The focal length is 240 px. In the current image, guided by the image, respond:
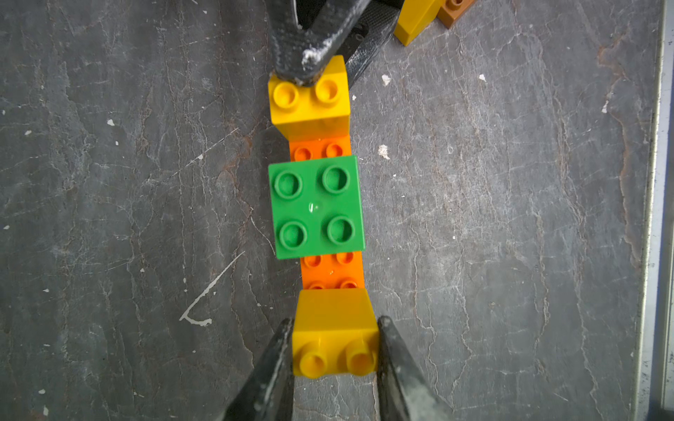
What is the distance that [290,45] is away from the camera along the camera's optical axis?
3.19 inches

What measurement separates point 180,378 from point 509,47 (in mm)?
340

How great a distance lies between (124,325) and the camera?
0.589ft

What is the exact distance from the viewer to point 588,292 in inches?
6.64

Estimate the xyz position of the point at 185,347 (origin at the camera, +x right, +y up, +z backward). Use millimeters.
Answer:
(-113, -103, -177)

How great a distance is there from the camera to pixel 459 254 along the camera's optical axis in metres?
0.173

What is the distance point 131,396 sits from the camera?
0.178 meters

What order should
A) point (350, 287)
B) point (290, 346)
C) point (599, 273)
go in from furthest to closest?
point (599, 273), point (350, 287), point (290, 346)

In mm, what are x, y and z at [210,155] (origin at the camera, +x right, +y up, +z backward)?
(-96, 33, -182)

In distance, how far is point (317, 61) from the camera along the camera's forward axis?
0.081 metres

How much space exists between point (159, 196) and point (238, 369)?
0.449 ft

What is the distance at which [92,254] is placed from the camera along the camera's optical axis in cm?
18.2

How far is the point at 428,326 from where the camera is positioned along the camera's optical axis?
0.563ft

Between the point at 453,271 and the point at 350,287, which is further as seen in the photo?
the point at 453,271

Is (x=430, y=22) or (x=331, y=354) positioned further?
(x=430, y=22)

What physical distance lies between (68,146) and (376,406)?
30.2cm

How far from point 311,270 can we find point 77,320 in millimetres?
208
